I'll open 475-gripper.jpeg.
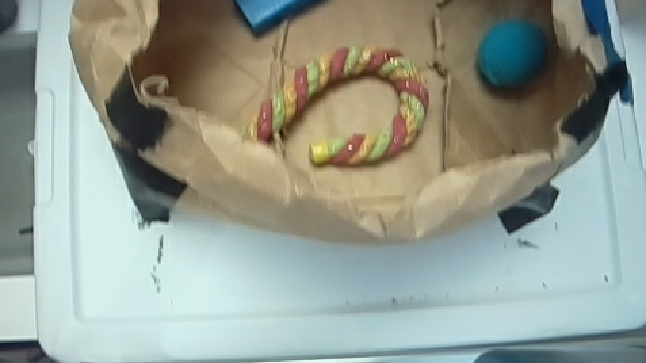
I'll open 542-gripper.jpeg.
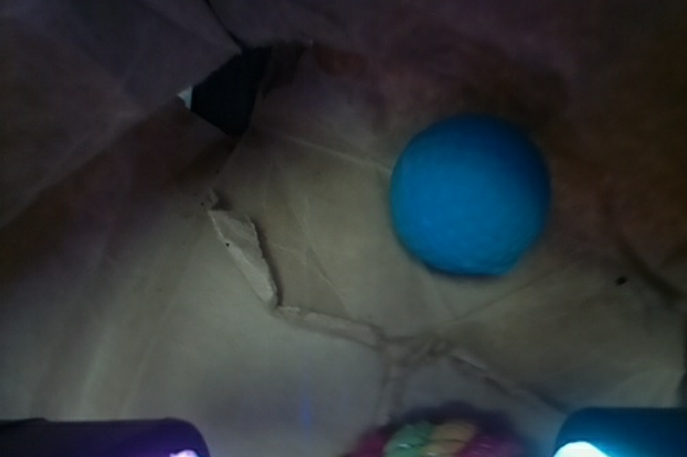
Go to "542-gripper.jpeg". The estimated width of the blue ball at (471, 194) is 3.9 cm.
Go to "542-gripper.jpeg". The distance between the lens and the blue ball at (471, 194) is 10.4 cm.
